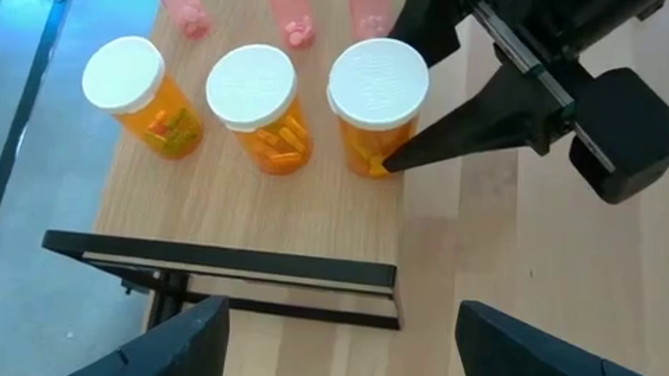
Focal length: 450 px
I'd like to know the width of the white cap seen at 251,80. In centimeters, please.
Roughly 4.5 cm

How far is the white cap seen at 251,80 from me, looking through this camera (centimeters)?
Roughly 22.7 cm

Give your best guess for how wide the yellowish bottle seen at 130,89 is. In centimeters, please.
Roughly 3.9 cm

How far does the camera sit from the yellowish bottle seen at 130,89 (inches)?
Roughly 9.6 in

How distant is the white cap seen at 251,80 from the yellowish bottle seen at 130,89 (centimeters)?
Roughly 7.0 cm

